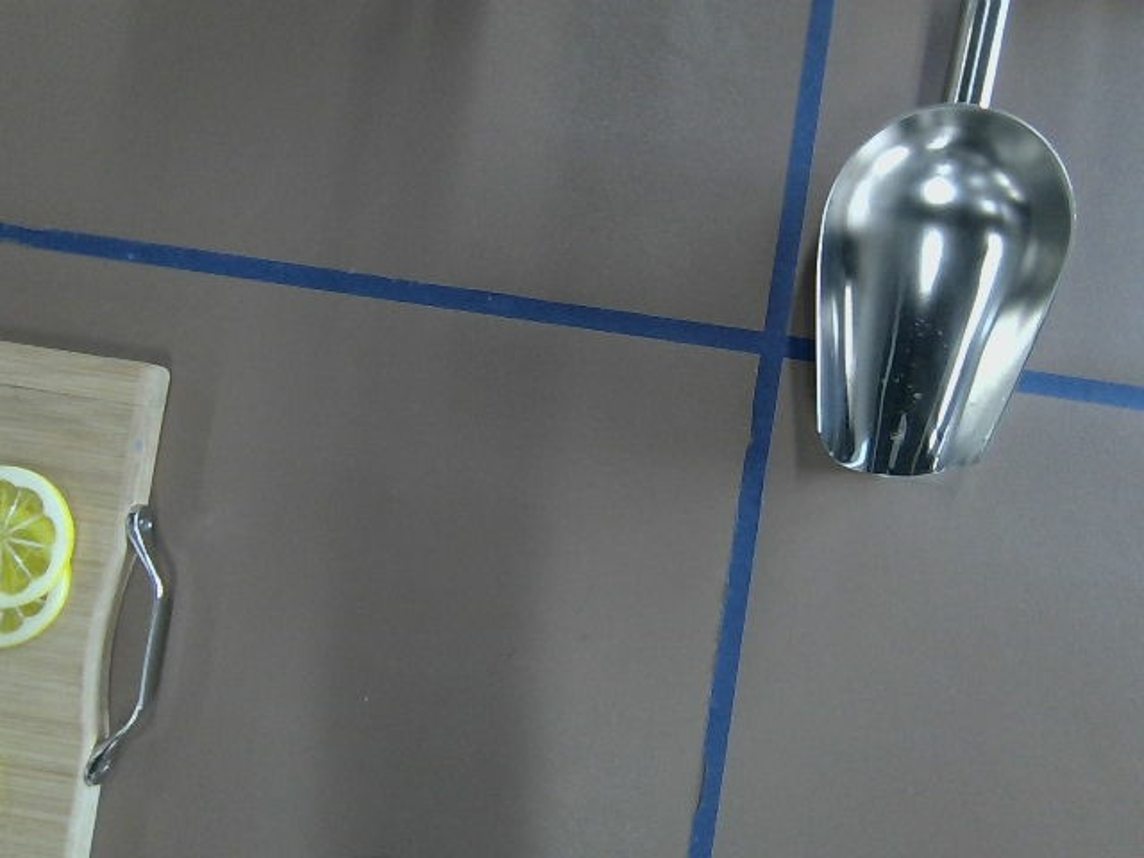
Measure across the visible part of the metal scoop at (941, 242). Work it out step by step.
True span ≈ 16.4 cm
Edge pixels: (868, 470), (993, 82)
Span in pixels = √((993 - 868)² + (470 - 82)²) = 408 px
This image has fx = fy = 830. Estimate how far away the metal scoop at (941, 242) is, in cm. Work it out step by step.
Distance = focal length × true span / span in pixels = 830 × 16.4 / 408 = 33.4 cm
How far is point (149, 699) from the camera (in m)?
0.350
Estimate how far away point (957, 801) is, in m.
0.344
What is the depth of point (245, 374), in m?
0.358
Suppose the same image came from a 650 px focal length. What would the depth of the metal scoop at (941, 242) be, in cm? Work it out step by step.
Distance = focal length × true span / span in pixels = 650 × 16.4 / 408 = 26.1 cm
